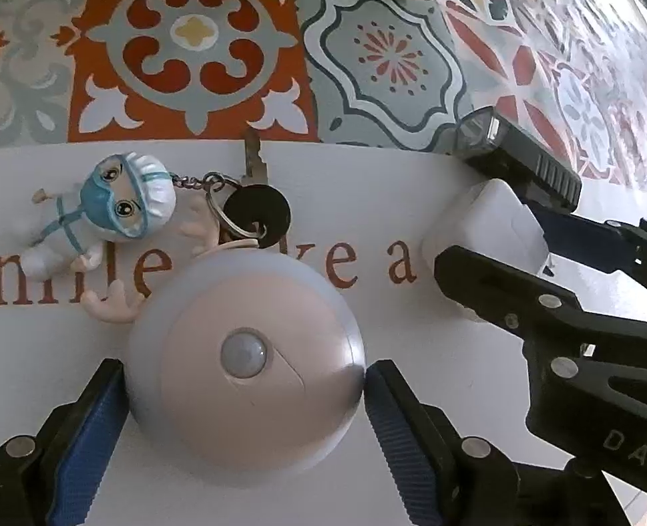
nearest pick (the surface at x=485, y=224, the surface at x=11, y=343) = The surface at x=11, y=343.
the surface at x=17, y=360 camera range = 100 millimeters.
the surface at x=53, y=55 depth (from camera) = 116 millimeters.
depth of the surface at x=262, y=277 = 106 millimeters.
